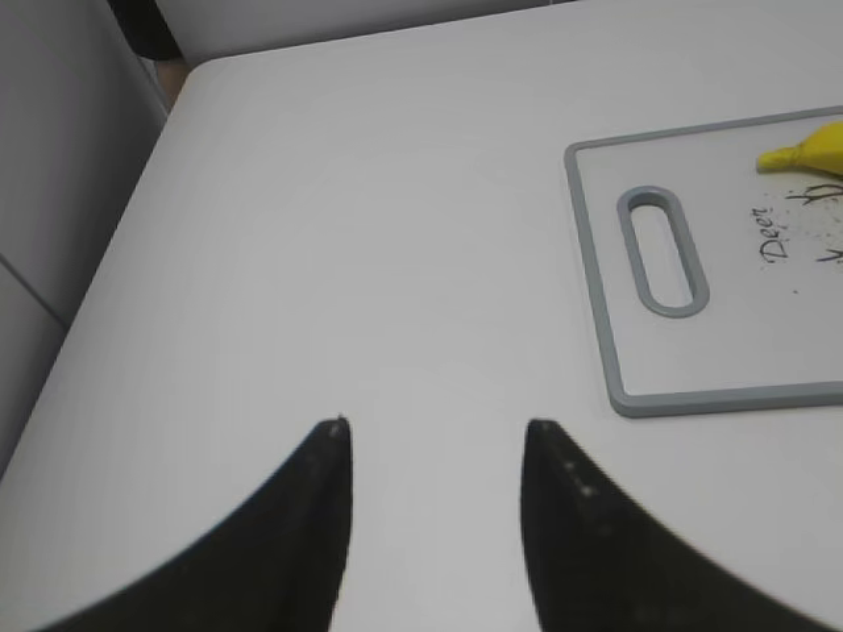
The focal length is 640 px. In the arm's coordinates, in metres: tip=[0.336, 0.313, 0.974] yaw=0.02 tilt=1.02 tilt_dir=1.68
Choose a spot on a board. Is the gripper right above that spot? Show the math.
Board: pixel (751, 341)
Going straight down, the gripper lands: below the picture
Gap right in the picture ~ 0.151 m
Gap up in the picture ~ 0.159 m
Picture right, in the arm's axes = (cos(yaw), sin(yaw)) = (cos(0.02), sin(0.02)) = (1.000, 0.020)
Picture up, in the arm's axes = (-sin(yaw), cos(yaw)) = (-0.020, 1.000)
Move = gap right * picture right + gap up * picture up = 0.151 * (1.000, 0.020) + 0.159 * (-0.020, 1.000) = (0.148, 0.162) m
New position = tip + move = (0.336, 0.313) + (0.148, 0.162) = (0.484, 0.475) m
Length of the move = sqrt(0.148**2 + 0.162**2) = 0.219 m
Lined up (within 0.02 m)? 0.219 >= 0.02, so no
